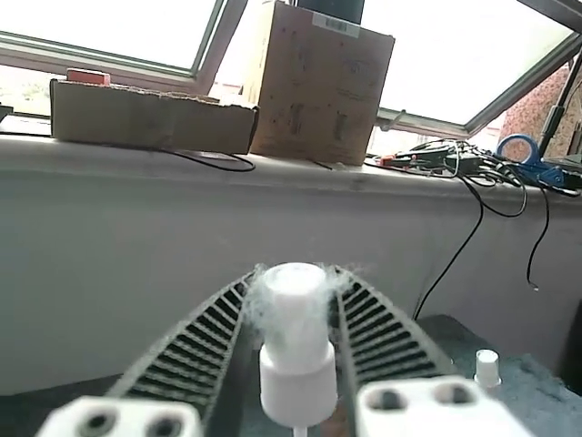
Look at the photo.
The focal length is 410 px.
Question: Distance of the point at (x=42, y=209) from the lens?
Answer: 17.0 in or so.

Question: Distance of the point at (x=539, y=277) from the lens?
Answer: 36.7 in or so.

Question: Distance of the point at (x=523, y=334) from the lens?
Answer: 38.0 in or so.

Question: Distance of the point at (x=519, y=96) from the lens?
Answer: 40.9 in or so.

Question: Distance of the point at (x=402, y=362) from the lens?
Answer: 3.5 in or so.

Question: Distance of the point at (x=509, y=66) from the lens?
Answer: 39.5 in or so.

